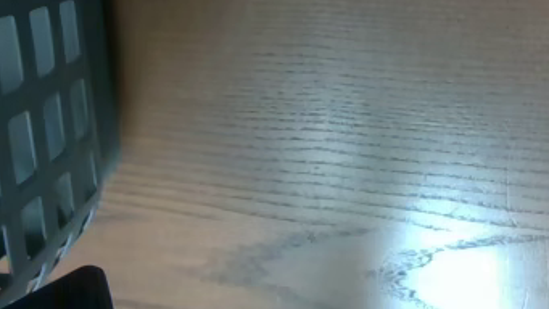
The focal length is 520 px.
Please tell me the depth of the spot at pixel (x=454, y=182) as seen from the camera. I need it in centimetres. 28.3
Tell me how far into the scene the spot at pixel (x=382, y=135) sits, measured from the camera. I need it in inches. 11.1
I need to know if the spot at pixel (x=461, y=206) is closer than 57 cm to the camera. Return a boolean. true
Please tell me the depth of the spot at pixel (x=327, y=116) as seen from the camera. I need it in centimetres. 28.5
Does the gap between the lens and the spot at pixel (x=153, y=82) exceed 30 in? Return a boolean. false
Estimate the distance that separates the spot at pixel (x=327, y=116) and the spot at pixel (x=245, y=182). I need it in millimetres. 64
